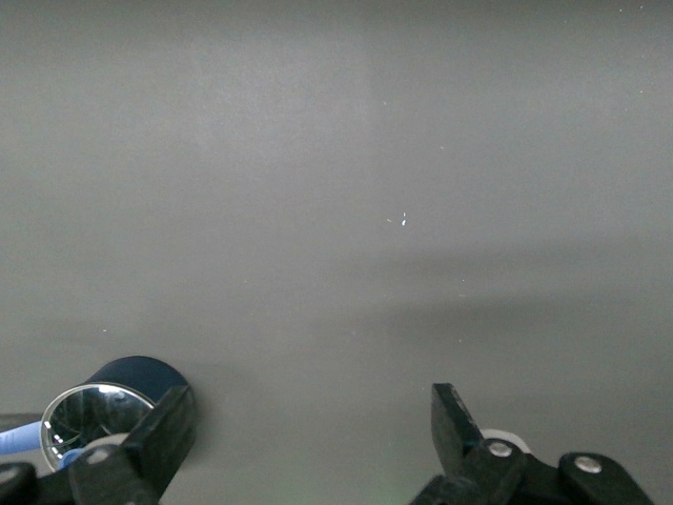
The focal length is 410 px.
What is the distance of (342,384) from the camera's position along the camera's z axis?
0.580 m

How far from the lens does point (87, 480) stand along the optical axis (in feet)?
0.314

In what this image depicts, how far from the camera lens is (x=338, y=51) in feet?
1.561

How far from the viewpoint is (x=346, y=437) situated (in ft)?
1.971

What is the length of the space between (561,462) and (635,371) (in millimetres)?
589

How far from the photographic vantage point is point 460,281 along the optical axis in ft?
1.768

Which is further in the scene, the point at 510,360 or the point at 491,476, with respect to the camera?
the point at 510,360

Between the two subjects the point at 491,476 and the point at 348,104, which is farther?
the point at 348,104

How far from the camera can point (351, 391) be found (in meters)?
0.583

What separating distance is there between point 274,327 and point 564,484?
0.490 meters

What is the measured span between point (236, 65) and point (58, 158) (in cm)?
25.9

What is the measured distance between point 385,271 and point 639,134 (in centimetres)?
34.9

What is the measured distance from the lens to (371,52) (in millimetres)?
475

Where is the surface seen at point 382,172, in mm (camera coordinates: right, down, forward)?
(53, -106, 508)

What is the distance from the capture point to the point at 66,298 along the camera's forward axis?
0.562m

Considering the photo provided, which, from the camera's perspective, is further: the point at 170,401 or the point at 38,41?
the point at 38,41

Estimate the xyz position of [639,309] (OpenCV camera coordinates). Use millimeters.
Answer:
(401, 71, 540)

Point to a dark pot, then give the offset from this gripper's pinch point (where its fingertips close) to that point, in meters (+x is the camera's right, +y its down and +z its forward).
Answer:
(110, 406), offset (-0.285, 0.131, 0.358)
